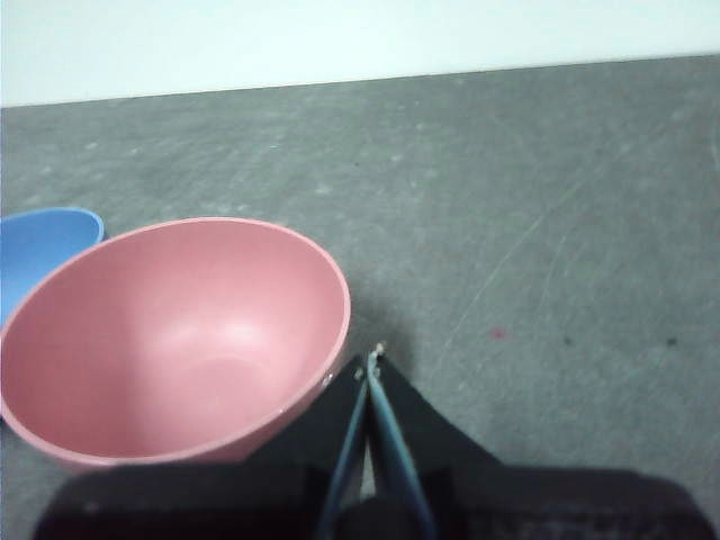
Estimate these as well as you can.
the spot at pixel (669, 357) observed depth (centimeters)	26.5
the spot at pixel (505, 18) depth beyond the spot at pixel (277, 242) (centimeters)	38.8
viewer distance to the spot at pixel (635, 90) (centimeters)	56.9
